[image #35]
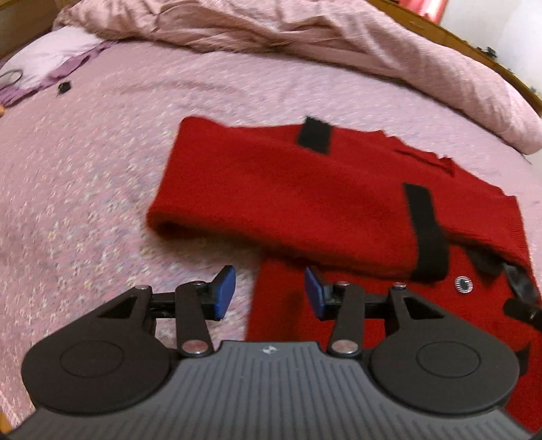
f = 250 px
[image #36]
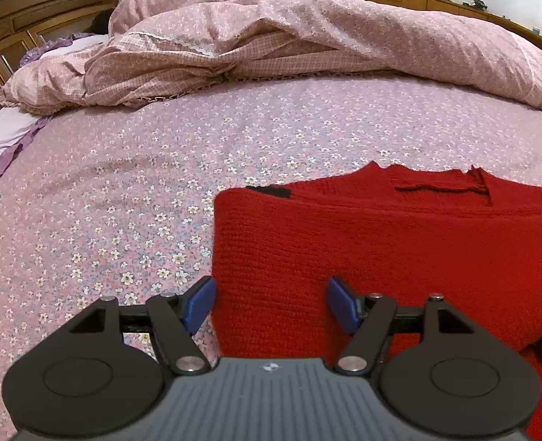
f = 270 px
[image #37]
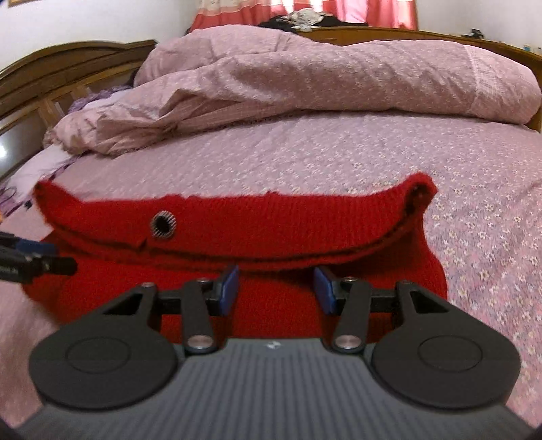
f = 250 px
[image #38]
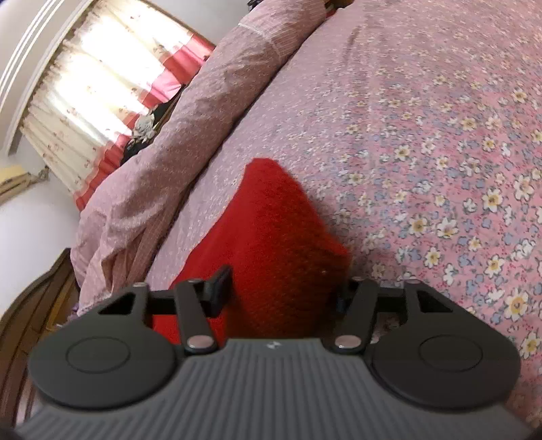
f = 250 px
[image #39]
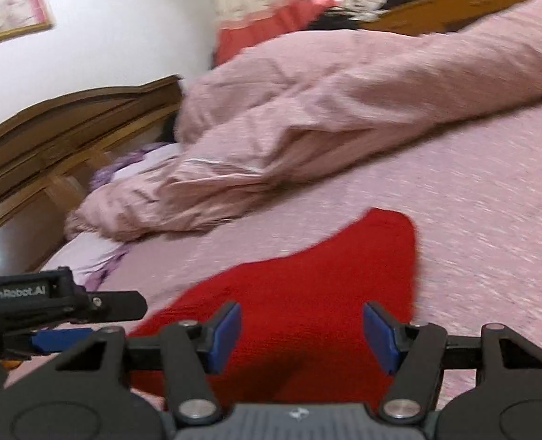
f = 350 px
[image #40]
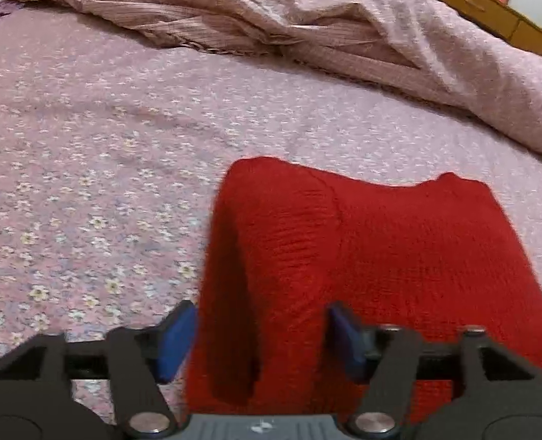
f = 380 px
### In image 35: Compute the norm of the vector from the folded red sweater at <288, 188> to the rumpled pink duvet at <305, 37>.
46.7cm

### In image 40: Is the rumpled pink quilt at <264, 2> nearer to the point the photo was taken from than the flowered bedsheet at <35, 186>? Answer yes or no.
no

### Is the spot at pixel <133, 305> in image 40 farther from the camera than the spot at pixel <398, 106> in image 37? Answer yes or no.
no

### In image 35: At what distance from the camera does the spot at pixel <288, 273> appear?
18.0cm

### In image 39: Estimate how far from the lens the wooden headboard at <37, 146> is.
124.3cm

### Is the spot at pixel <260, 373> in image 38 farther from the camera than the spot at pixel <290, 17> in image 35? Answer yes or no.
no

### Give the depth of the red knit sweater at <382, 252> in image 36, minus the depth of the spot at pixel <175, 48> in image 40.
-30.8cm

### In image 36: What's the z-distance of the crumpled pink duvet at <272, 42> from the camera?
41.4cm

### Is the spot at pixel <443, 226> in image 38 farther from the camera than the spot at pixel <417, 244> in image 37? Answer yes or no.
no

